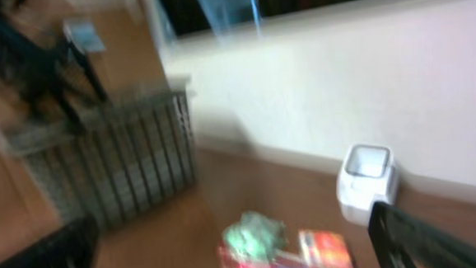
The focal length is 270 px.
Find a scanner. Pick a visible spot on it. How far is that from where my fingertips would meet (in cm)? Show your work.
Where the fingertips would meet: pixel (226, 228), depth: about 9.5 cm
Scanner: pixel (367, 181), depth: about 50.4 cm
Ahead = object depth - fingertip depth = 50.4 - 9.5 = 40.9 cm
Right of the fingertips: about 26.7 cm
Down from the fingertips: about 6.3 cm
Straight-line distance = sqrt(ahead^2 + right^2 + down^2) = sqrt(40.9^2 + 26.7^2 + 6.3^2) = 49.2 cm
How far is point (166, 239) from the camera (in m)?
0.566
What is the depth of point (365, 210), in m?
0.511
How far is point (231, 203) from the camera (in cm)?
63.7
